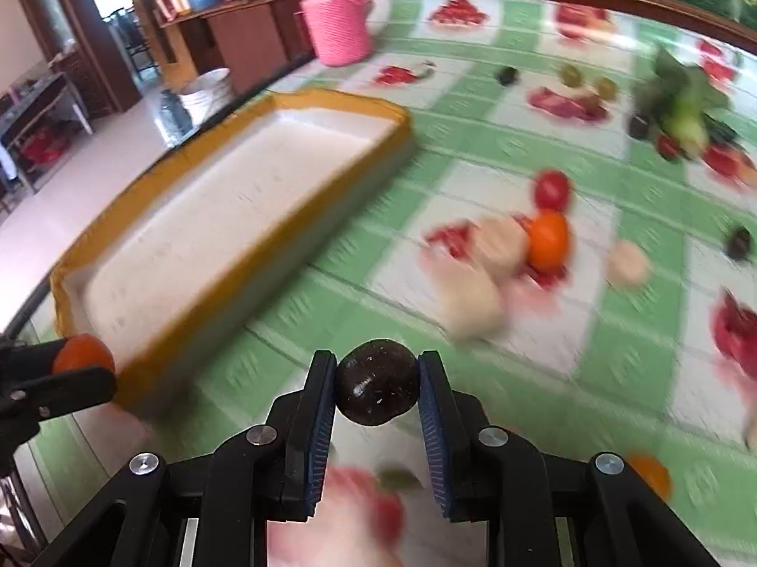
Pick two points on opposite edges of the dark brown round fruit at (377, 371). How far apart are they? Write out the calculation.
Physical size ≈ 2.7 cm
Endpoints: (377, 339), (377, 426)
Size in the image = 426 − 339 = 87 px
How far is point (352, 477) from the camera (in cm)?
16.5
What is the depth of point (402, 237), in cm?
25.8
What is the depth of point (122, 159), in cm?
226.4
